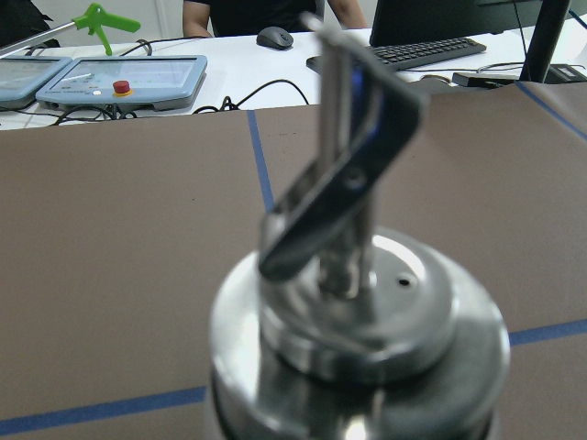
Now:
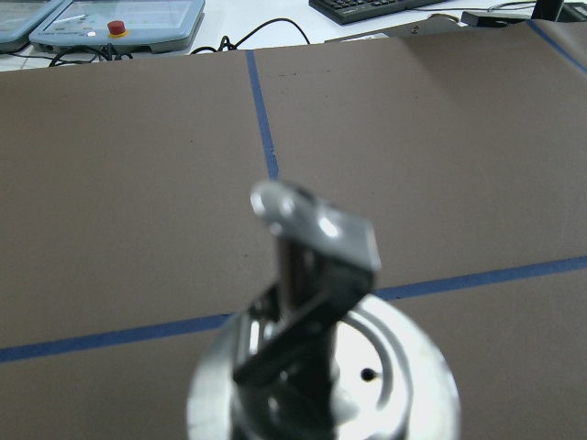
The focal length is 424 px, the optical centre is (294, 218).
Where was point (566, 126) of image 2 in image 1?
[562, 185]
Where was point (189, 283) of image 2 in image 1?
[188, 348]
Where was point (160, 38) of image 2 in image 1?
[163, 97]
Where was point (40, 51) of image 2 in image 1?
[46, 109]
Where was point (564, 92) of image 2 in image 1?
[557, 150]
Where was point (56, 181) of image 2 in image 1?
[56, 240]
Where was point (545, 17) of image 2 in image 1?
[533, 79]
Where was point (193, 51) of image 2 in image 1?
[195, 110]
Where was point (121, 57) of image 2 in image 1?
[126, 116]
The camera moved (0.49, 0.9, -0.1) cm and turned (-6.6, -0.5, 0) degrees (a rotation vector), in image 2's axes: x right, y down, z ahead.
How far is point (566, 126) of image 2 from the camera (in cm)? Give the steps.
In image 1: (562, 185)
Lens distortion: small
Corrected for the turn = (562, 185) rotated by (6.6, 0.5, 0) degrees = (572, 135)
Shift in y = 135 − 126 = 9 px, too small to triangulate
Depth ≈ 43.2 cm
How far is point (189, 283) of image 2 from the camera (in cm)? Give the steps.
In image 1: (188, 348)
Lens distortion: small
Corrected for the turn = (188, 348) rotated by (6.6, 0.5, 0) degrees = (195, 296)
Shift in y = 296 − 283 = 13 px
Pixels from centre = 296 − 218 = 78 px
Depth = (focal length × move down − pixels from centre × move ahead) ÷ shift = (424 × 0.9 − 78 × (-0.1)) ÷ 13 = (381.6 − (-7.8)) ÷ 13 = 389.4 ÷ 13 = 30.0 cm
